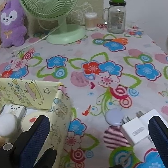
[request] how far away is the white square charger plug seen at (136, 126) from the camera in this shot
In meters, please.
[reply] About 0.253 meters.
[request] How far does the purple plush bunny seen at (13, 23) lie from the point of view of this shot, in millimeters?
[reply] 491 millimeters.
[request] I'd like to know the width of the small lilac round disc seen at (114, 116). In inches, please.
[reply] 1.6 inches
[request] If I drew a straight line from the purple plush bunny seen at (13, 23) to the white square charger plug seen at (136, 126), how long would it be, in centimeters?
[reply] Around 59.6 centimeters.
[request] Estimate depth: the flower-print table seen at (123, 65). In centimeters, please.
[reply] The camera is 42.8 centimeters from the flower-print table seen at (123, 65).
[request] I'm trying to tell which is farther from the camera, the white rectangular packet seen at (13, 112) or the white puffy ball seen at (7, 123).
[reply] Farther: the white rectangular packet
